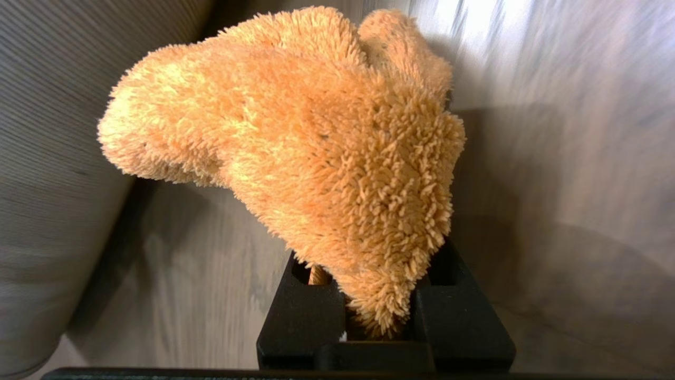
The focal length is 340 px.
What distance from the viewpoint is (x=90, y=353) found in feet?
1.123

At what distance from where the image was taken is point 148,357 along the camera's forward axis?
0.903ft

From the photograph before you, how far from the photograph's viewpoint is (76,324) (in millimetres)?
357
